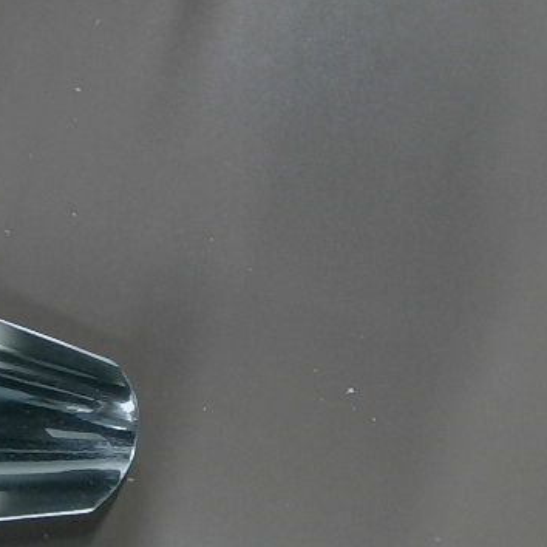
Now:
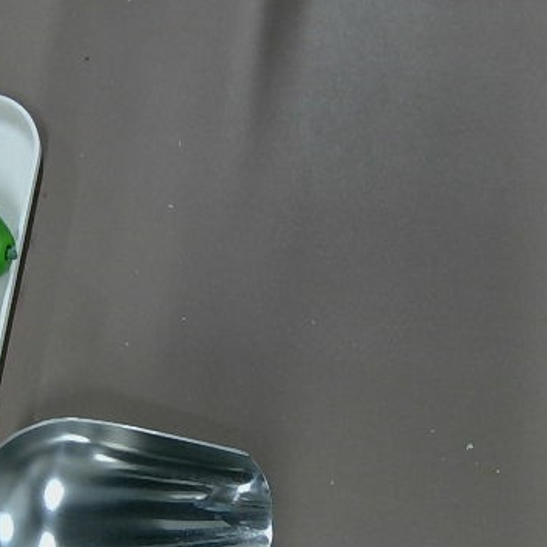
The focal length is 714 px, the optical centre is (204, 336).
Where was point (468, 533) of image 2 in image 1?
[334, 476]
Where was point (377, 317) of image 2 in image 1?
[279, 243]
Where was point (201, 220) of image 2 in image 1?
[109, 109]
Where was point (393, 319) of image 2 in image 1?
[295, 247]
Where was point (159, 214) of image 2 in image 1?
[65, 94]
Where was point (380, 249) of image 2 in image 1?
[294, 172]
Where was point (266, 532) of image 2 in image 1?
[128, 450]
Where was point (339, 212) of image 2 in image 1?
[257, 125]
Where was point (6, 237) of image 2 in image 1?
out of view
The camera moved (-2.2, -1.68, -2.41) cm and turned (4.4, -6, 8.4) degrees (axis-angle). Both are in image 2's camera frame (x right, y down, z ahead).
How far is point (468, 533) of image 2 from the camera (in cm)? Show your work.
Match in image 1: (334, 476)
Lens distortion: small
Corrected for the turn = (334, 476) rotated by (-4.4, 6, -8.4) degrees = (440, 511)
Shift in x = 440 - 468 = -28 px
Pixels from centre = 440 - 204 = 236 px
Depth = (focal length · move right - pixels from centre · move ahead) / shift = (714 · (-2.2) - 236 · (-2.41)) / (-28) = (-1570.8 - (-568.76)) / (-28) = -1002.04 / (-28) = 35.8 cm
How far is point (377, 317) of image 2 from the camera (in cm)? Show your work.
Match in image 1: (279, 243)
Lens distortion: small
Corrected for the turn = (279, 243) rotated by (-4.4, 6, -8.4) degrees = (344, 282)
Shift in y = 282 - 317 = -35 px
Pixels from centre = 282 - 336 = -54 px
Depth = (focal length · move down - pixels from centre · move ahead) / shift = (714 · (-1.68) - (-54) · (-2.41)) / (-35) = (-1199.52 - 130.14) / (-35) = -1329.66 / (-35) = 38.0 cm
